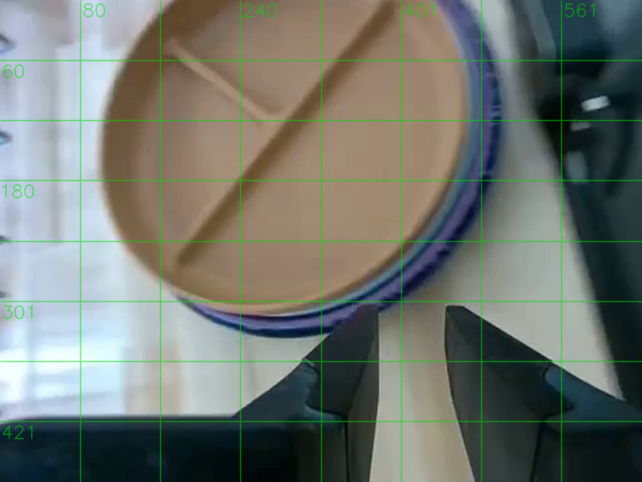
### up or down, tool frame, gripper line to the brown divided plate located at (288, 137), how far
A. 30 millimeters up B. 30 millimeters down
A

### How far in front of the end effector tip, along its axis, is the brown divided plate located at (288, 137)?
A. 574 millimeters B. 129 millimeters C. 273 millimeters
B

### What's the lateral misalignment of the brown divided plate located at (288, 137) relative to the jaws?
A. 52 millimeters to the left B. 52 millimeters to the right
A

